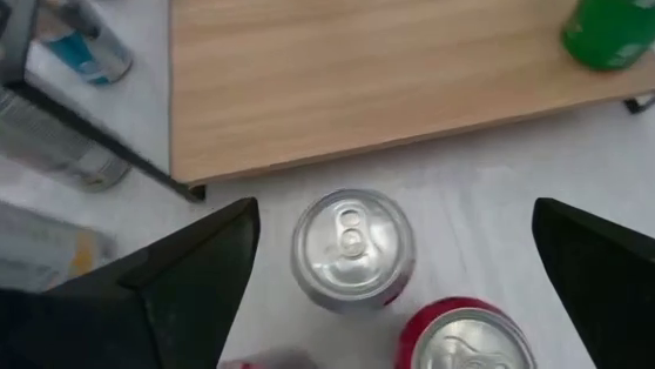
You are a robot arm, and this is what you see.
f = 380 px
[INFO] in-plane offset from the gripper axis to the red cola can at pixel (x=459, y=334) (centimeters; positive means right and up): [+3, -8]
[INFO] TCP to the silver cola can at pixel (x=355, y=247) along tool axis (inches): 2
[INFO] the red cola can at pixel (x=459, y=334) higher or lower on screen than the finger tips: lower
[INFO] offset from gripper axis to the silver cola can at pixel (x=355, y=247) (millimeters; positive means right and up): [-13, -49]
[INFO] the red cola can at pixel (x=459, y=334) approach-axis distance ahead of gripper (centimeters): 3
